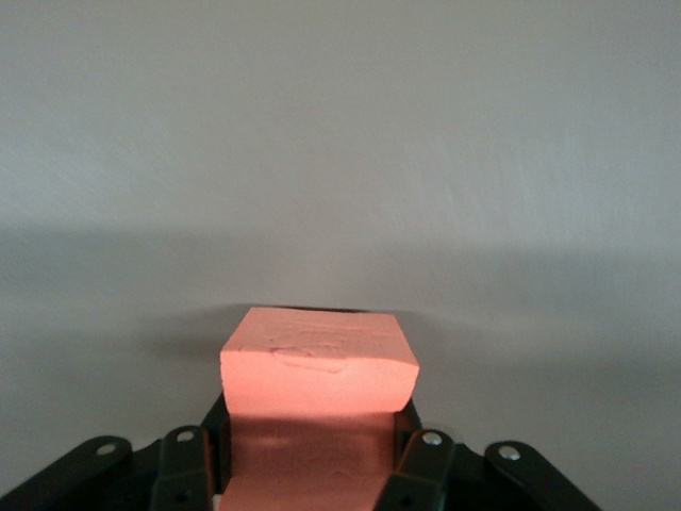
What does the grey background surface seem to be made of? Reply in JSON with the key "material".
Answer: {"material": "brushed metal"}
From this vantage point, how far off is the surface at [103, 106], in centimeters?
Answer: approximately 18.7 centimeters
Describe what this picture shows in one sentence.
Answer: A black robotic gripper holds a salmon-orange block in front of a plain, shiny grey surface.
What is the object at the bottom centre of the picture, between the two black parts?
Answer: It is a salmon-orange block that looks like foam.
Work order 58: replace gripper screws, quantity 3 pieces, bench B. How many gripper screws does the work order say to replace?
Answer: The work order says to replace 3 pieces.
